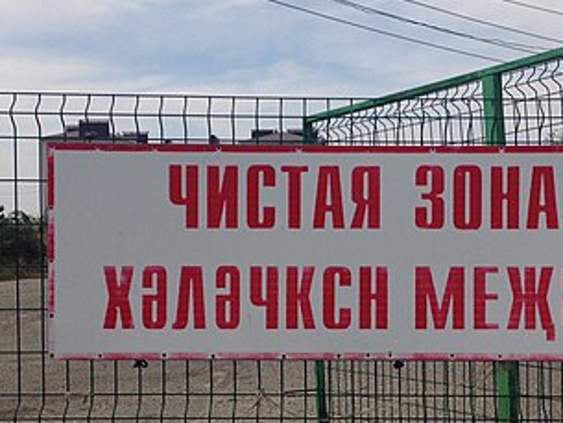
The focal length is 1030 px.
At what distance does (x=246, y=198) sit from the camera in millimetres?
3780

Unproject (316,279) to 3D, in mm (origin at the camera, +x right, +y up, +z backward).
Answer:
(129, -251, -3755)

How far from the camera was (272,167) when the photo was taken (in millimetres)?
3777

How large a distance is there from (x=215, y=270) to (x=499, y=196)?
1076 millimetres

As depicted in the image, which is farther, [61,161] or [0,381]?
[0,381]

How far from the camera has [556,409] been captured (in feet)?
25.4

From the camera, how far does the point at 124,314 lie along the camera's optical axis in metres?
3.78

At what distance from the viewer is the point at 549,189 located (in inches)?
147

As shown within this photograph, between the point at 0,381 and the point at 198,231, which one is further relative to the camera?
the point at 0,381

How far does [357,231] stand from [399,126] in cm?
137

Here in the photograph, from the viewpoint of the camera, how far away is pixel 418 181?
12.3 ft

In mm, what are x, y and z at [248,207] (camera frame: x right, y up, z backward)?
(-121, 13, -3776)

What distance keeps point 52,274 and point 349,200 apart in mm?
1127

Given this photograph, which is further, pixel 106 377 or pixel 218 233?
pixel 106 377

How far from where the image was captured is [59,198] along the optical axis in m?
3.82

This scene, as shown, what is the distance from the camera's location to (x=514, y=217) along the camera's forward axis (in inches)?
147

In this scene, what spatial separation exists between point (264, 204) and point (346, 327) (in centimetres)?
54

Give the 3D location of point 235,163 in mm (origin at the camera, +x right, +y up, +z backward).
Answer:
(-169, 175, -3792)

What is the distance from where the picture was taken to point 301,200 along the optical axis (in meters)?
3.76

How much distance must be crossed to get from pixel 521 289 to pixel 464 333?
10.4 inches

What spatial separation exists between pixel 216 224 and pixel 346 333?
24.4 inches
